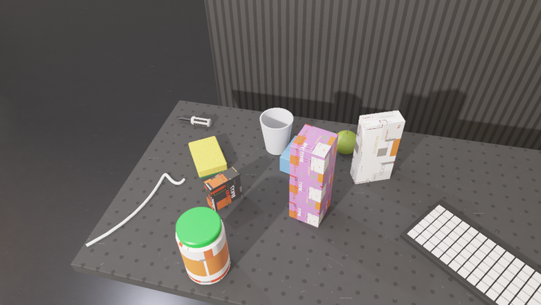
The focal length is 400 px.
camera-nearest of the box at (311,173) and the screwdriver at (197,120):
box
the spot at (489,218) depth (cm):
86.5
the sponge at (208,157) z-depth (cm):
97.8
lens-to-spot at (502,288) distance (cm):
73.5
